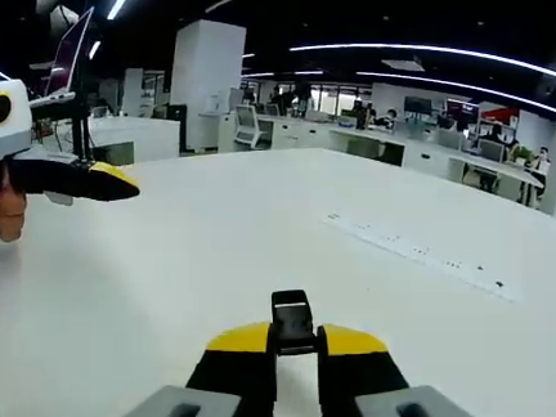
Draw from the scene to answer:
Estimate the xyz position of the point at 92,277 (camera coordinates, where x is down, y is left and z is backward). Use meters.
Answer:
(0.059, 0.162, -0.188)

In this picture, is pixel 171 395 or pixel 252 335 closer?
pixel 171 395

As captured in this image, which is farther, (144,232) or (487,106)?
(487,106)

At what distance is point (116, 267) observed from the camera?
20.8 centimetres

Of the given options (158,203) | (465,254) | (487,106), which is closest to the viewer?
(465,254)

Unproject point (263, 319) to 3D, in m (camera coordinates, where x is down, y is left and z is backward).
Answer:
(0.076, 0.011, -0.173)

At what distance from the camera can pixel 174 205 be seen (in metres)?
0.356

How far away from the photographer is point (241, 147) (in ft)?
11.498

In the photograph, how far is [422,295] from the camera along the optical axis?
19.9 cm

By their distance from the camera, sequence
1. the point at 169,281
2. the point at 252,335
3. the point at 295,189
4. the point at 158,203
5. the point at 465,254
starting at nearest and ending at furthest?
the point at 252,335, the point at 169,281, the point at 465,254, the point at 158,203, the point at 295,189

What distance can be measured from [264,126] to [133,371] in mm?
3425

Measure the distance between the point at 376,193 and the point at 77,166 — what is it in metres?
0.465

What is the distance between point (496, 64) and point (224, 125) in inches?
183.93

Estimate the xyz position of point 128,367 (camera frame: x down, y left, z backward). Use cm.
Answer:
(9.1, 8.8, -11.9)

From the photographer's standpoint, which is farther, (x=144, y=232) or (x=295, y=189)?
(x=295, y=189)

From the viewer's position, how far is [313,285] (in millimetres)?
215

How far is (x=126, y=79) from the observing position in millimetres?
4569

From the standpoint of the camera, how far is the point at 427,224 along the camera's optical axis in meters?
0.352

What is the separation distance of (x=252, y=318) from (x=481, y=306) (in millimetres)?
197

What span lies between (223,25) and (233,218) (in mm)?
5093

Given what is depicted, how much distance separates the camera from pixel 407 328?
0.164 metres

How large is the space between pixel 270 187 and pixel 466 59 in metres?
5.017

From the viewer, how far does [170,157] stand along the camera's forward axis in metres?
1.973
